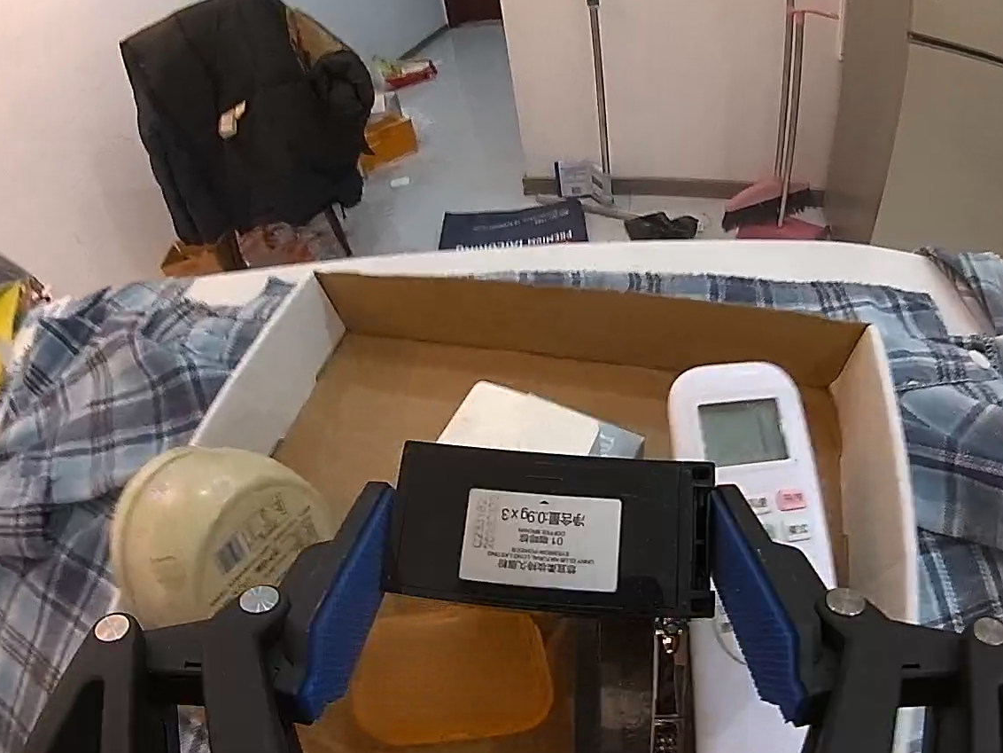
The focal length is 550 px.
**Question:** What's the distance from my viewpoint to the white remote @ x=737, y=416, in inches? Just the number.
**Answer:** 5.8

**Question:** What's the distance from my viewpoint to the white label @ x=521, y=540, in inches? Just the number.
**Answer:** 4.0

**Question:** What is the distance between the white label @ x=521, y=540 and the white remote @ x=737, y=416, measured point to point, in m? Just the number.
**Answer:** 0.077

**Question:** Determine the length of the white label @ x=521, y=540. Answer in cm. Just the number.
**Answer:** 3.1

